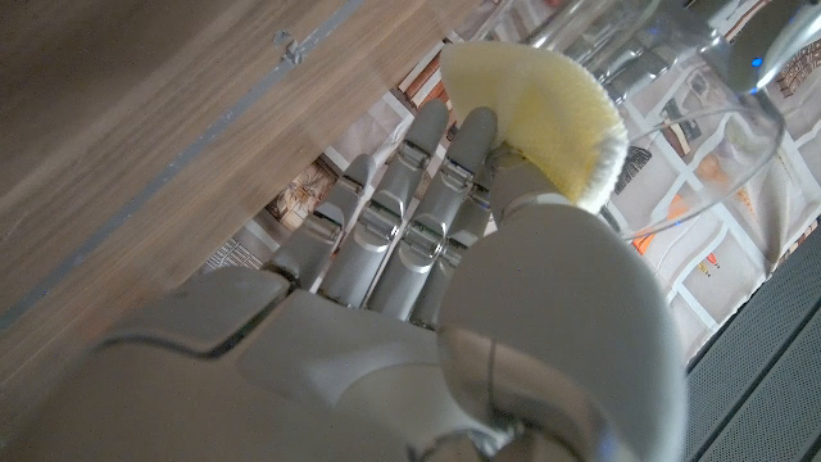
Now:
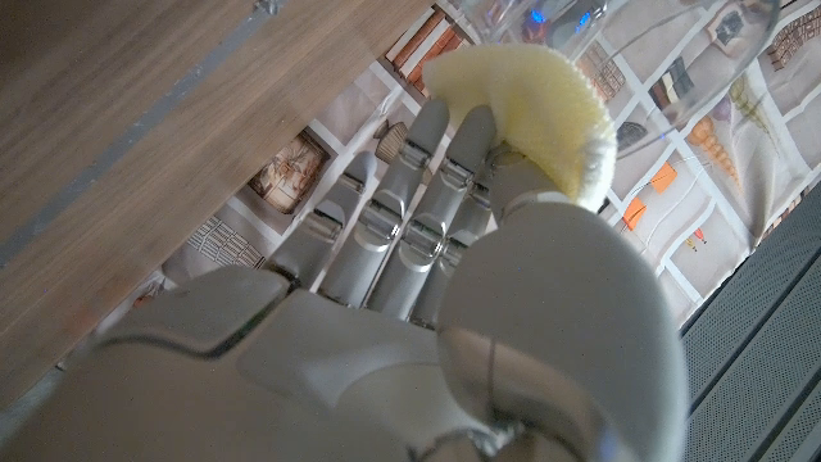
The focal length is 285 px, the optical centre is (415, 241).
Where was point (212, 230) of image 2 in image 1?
[230, 252]
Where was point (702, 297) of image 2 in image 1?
[717, 322]
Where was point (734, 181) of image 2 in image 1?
[746, 206]
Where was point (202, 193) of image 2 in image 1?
[223, 218]
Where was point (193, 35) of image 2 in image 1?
[226, 86]
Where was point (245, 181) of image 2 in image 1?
[263, 206]
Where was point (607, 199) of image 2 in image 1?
[615, 221]
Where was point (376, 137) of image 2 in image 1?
[388, 164]
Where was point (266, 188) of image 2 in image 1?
[282, 211]
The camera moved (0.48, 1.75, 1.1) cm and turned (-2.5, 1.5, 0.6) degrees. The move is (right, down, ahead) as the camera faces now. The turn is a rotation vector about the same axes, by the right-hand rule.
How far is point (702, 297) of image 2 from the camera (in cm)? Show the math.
In image 1: (717, 322)
Lens distortion: small
With the camera's turn undone = (717, 322) rotated by (2.5, -1.5, -0.6) degrees = (699, 304)
Disparity in y = 304 - 297 = 7 px, too small to triangulate
Depth by eye ≈ 66.3 cm
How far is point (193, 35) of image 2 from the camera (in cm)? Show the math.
In image 1: (226, 86)
Lens distortion: small, but non-square pixels can throw off triangulation
Depth by eye ≈ 21.5 cm
